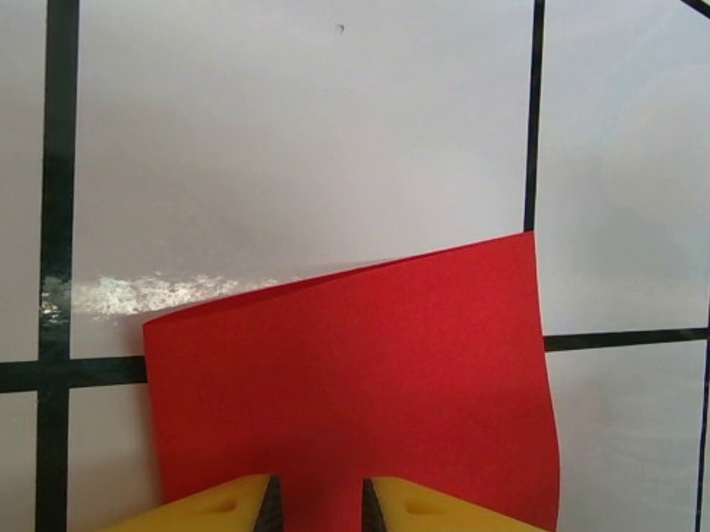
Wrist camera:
Please compute the straight-line distance between the sheet @ [360, 363] and the spot at pixel [396, 412]. A rough figure will do.
Answer: 14mm
The sheet @ [360, 363] — depth?
[A] 104mm
[B] 303mm
[C] 178mm
[D] 516mm
Answer: A
Depth to the spot at pixel [234, 5], please.
[A] 180mm
[B] 365mm
[C] 44mm
[D] 89mm
Answer: D
Give an estimate of the distance between the spot at pixel [532, 243] and the spot at pixel [171, 81].
[A] 175mm
[B] 88mm
[C] 44mm
[D] 22mm
Answer: B
If I'm looking through this camera, how far away is the spot at pixel [625, 525]?
[A] 239mm
[B] 166mm
Answer: B
What is the distance between the camera and the spot at pixel [396, 412]?
[A] 26mm
[B] 53mm
[C] 227mm
[D] 110mm
Answer: D
